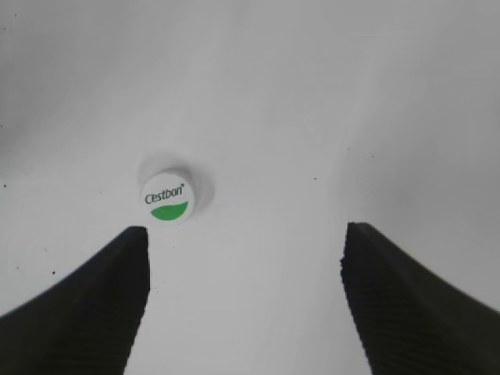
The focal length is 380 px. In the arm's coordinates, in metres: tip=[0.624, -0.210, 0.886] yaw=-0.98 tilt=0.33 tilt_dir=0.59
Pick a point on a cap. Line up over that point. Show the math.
Cap: pixel (167, 197)
Going straight down, the gripper lands at: (244, 200)
Offset right in the image ≈ -0.044 m
Offset up in the image ≈ 0.003 m
Image right, in the arm's axes = (cos(yaw), sin(yaw)) = (cos(-0.98), sin(-0.98)) = (0.557, -0.830)
Image up, in the arm's axes = (-sin(yaw), cos(yaw)) = (0.830, 0.557)
Move = offset right * image right + offset up * image up = -0.044 * (0.557, -0.830) + 0.003 * (0.830, 0.557) = (-0.022, 0.038) m
New position = tip + move = (0.624, -0.210) + (-0.022, 0.038) = (0.602, -0.172) m
Distance to move = sqrt((-0.022)^2 + 0.038^2) = 0.044 m
Lined up before moving (within 0.02 m)? 0.044 >= 0.02, so no
